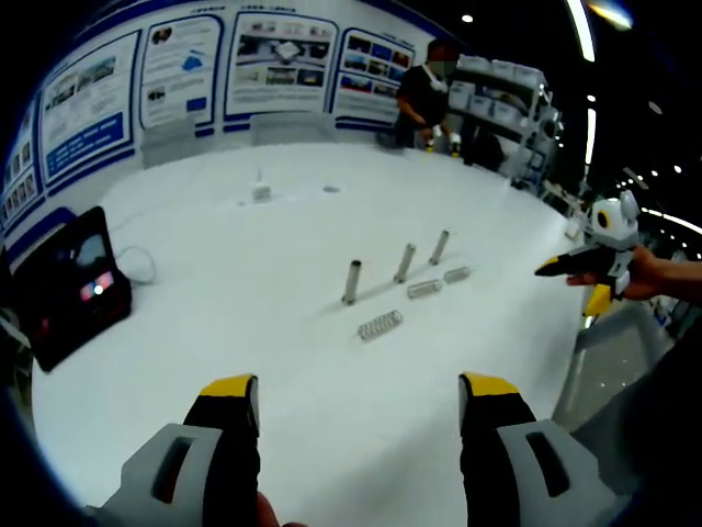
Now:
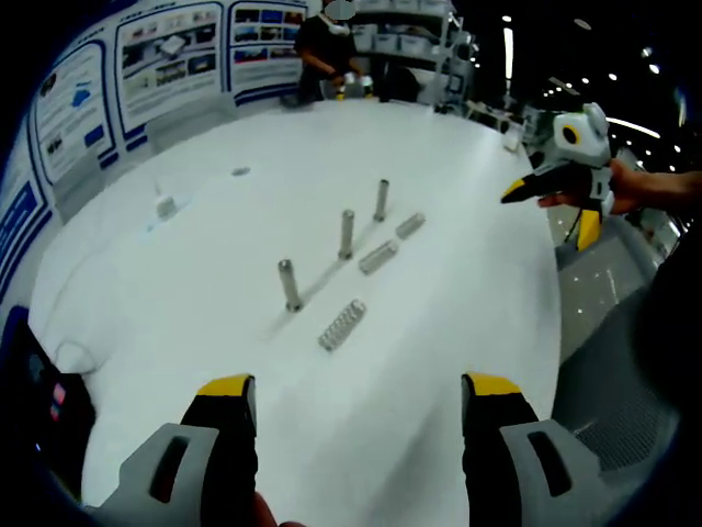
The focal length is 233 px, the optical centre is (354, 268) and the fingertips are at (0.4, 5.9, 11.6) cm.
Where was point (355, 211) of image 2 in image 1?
[417, 246]
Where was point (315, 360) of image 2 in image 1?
[350, 346]
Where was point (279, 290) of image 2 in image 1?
[342, 282]
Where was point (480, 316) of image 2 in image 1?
[490, 359]
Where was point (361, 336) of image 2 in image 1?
[391, 339]
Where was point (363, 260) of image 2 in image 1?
[411, 287]
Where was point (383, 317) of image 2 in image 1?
[413, 332]
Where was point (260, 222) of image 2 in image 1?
[339, 233]
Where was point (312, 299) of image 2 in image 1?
[361, 301]
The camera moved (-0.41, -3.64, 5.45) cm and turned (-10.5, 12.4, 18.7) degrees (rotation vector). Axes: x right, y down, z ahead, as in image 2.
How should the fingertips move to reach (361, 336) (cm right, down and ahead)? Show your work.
Match in image 1: (391, 339)
Lens distortion: small
With the camera's turn undone = (391, 339) rotated by (10.5, -12.4, -18.7) degrees = (354, 287)
Shift in y = 287 - 336 = -49 px
Pixels from centre = 287 - 268 = 19 px
Depth = (focal length * move down - pixels from centre * move ahead) / shift = (233 * (-3.64) - 19 * 5.45) / (-49) = (-848.12 - 103.55) / (-49) = -951.67 / (-49) = 19.4 cm
Right of the camera = (x - centre x) * depth / focal length = (361 - 354) * 19.4 / 233 = 0.6 cm
Down from the camera = (y - centre y) * depth / focal length = (336 - 268) * 19.4 / 233 = 5.7 cm
From the fingertips = (right, down, depth) - fingertips = (0.6, 5.7, 19.4) - (0.4, 5.9, 11.6) = (0.2, -0.2, 7.8) cm
Between the fingers? no
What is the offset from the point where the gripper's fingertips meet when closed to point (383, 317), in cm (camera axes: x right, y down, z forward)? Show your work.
Match in image 1: (413, 332)
Lens distortion: small
With the camera's turn undone = (413, 332) rotated by (10.5, -12.4, -18.7) degrees = (371, 274)
Shift in y = 274 - 317 = -43 px
Pixels from centre = 274 - 268 = 6 px
Depth = (focal length * move down - pixels from centre * move ahead) / shift = (233 * (-3.64) - 6 * 5.45) / (-43) = (-848.12 - 32.7) / (-43) = -880.82 / (-43) = 20.5 cm
Right of the camera = (x - centre x) * depth / focal length = (383 - 354) * 20.5 / 233 = 2.6 cm
Down from the camera = (y - centre y) * depth / focal length = (317 - 268) * 20.5 / 233 = 4.3 cm
From the fingertips = (right, down, depth) - fingertips = (2.6, 4.3, 20.5) - (0.4, 5.9, 11.6) = (2.2, -1.6, 8.9) cm
Between the fingers? no
